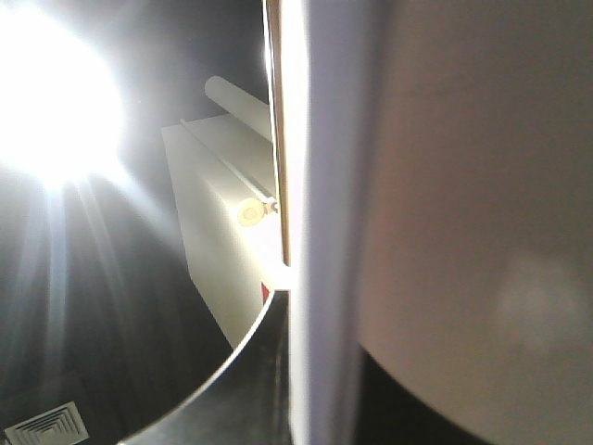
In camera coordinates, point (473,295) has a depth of 32.9 cm.
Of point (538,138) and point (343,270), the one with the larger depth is point (538,138).
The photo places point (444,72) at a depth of 28.8 cm.
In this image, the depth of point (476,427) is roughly 31.1 cm.
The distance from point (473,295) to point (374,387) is 28.0 cm.
